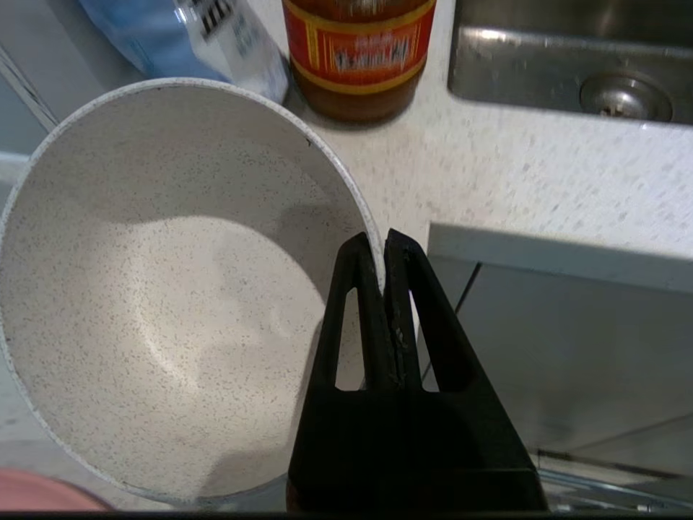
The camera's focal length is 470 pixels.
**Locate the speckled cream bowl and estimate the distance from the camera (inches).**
(165, 289), 7.6 inches

